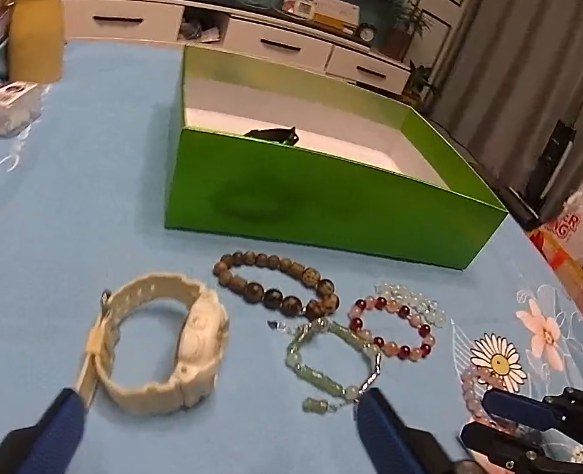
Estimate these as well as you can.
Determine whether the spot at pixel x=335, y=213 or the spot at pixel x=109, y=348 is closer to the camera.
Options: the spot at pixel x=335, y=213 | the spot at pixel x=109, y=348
the spot at pixel x=109, y=348
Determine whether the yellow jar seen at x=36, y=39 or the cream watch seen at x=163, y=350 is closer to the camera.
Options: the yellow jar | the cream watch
the cream watch
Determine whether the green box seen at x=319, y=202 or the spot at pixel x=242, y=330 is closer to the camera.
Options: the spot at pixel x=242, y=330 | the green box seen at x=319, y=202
the spot at pixel x=242, y=330
